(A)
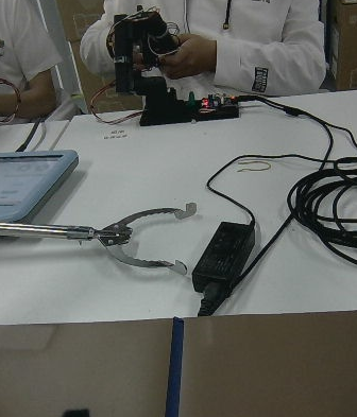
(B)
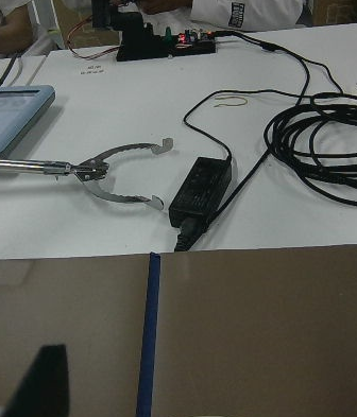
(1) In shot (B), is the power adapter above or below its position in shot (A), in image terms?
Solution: above
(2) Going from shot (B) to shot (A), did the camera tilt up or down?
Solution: up
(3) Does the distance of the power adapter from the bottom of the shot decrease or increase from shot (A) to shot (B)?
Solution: increase
